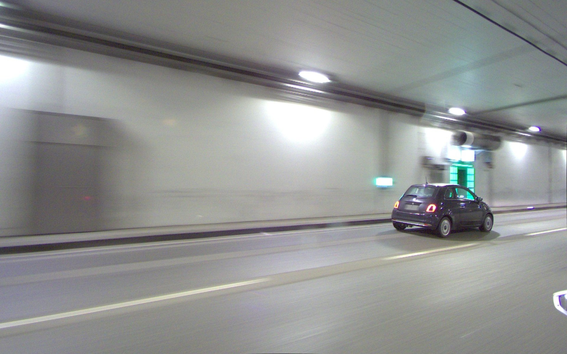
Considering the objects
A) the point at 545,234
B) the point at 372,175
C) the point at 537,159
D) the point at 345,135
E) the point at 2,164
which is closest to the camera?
the point at 2,164

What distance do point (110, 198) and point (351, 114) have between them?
887cm

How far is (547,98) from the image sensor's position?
42.1 ft

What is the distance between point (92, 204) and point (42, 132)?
1.88 meters

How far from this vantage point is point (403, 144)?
43.9 ft

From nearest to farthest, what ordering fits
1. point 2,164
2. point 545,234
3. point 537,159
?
point 2,164, point 545,234, point 537,159

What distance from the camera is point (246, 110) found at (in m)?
9.42

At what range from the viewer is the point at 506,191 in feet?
60.4

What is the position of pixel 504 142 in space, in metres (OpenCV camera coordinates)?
(13.88, -2.22, 18.40)

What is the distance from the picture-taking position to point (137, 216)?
7.78 meters

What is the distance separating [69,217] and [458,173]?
57.9 feet

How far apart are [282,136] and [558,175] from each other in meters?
25.2

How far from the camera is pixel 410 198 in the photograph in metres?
7.76

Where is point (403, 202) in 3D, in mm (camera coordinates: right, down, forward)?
(3160, 612, 7797)

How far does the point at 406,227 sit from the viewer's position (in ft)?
24.9

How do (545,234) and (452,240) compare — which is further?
(545,234)

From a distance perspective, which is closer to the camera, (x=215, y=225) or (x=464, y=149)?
(x=215, y=225)

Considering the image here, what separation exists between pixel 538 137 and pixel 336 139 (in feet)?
59.5

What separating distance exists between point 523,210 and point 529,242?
33.9 feet

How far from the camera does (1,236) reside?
612cm

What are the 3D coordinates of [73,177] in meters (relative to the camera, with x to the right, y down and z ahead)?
(-5.05, -0.04, 6.93)

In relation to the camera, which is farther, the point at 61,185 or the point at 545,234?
the point at 545,234

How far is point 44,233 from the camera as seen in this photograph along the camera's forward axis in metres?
6.51
